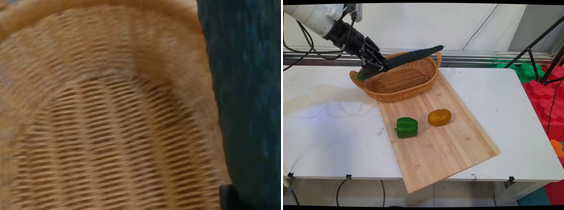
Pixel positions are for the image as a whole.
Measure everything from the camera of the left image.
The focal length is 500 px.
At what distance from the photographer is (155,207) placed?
0.40 m

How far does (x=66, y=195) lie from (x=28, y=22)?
0.494 feet

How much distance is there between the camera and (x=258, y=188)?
156 mm

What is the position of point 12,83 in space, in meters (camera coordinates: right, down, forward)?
(-0.111, -0.018, 0.456)

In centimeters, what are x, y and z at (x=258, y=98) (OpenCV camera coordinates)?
(3.8, -0.2, 16.1)

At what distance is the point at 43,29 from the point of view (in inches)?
17.70

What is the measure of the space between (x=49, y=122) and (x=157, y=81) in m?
0.10

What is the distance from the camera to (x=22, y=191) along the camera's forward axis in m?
0.43

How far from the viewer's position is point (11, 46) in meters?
0.45

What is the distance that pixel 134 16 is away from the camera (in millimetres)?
442

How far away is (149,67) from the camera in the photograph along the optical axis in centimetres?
44.8

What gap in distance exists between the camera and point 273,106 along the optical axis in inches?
6.29

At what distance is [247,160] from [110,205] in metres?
0.26

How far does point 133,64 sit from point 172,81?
3.9 centimetres

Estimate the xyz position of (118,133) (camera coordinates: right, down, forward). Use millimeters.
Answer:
(-19, 25, 435)

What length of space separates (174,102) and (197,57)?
0.142 feet

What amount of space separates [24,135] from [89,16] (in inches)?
4.66

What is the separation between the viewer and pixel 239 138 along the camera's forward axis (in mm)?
163
